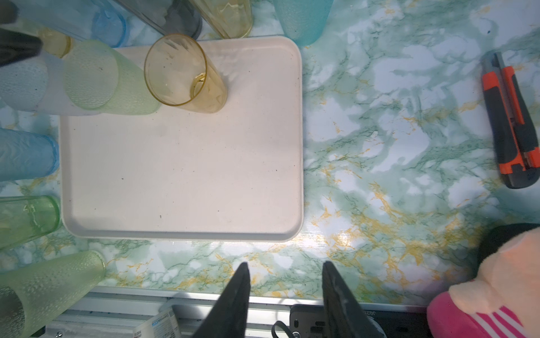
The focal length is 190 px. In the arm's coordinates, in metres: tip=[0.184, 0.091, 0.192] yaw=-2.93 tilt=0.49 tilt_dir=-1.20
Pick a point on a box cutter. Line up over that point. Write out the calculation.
Box cutter: pixel (508, 123)
Spot straight below the gripper: (293, 202)
Gap right in the picture: about 0.270 m
Gap up in the picture: about 0.099 m
Picture right, in the arm's axes = (cos(yaw), sin(yaw)) = (cos(-2.93), sin(-2.93)) = (-0.978, -0.210)
Picture up, in the arm's axes = (-sin(yaw), cos(yaw)) = (0.210, -0.978)
Move = gap right * picture right + gap up * picture up = 0.270 * (-0.978, -0.210) + 0.099 * (0.210, -0.978) = (-0.243, -0.154) m
Goal = tip + move = (0.184, 0.091) + (-0.243, -0.154) = (-0.059, -0.063) m
Length of the move = sqrt((-0.243)^2 + (-0.154)^2) = 0.288 m
Lined up before the move (within 0.02 m)? 0.288 >= 0.02, so no
